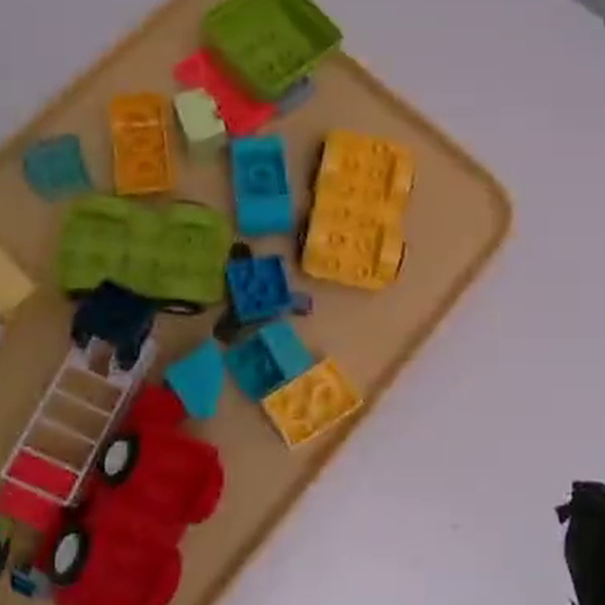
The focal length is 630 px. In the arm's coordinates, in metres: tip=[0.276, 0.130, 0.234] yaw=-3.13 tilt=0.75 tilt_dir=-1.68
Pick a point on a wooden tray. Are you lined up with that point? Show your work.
Wooden tray: at (469, 287)
Going straight down, the gripper lands at: (230, 491)
Error right in the picture ≈ 0.147 m
Error up in the picture ≈ 0.122 m
Picture right, in the arm's axes = (cos(yaw), sin(yaw)) = (cos(-3.13), sin(-3.13)) = (-1.000, -0.012)
Picture up, in the arm's axes = (-sin(yaw), cos(yaw)) = (0.012, -1.000)
Move = error right × picture right + error up × picture up = 0.147 × (-1.000, -0.012) + 0.122 × (0.012, -1.000) = (-0.146, -0.124) m
Target = tip + move = (0.276, 0.130) + (-0.146, -0.124) = (0.130, 0.006) m
Distance to move = √((-0.146)² + (-0.124)²) = 0.192 m
Lined up (within 0.02 m)? 0.192 ≥ 0.02, so no
